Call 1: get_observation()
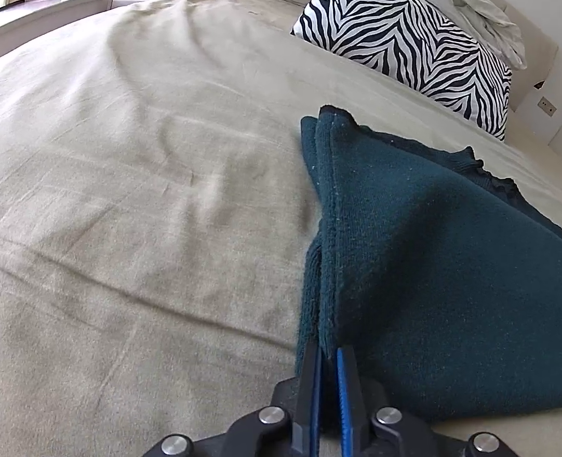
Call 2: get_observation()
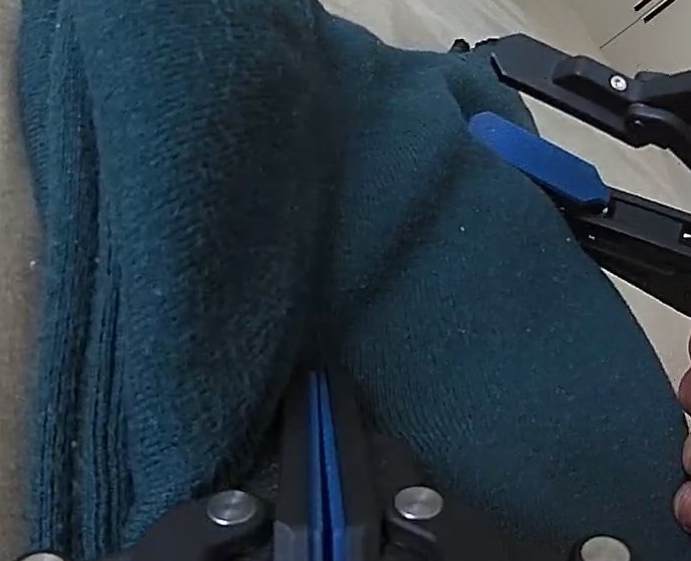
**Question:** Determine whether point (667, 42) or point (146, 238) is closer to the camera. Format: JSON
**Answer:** {"estimate": "point (146, 238)"}

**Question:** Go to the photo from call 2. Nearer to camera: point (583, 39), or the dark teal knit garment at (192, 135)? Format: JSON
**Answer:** {"estimate": "dark teal knit garment at (192, 135)"}

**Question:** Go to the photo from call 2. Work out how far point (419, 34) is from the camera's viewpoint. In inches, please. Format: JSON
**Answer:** {"estimate_in": 12.0}

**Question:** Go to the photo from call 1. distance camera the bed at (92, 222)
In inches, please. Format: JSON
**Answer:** {"estimate_in": 5.3}

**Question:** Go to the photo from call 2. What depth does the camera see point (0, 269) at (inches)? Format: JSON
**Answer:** {"estimate_in": 3.5}

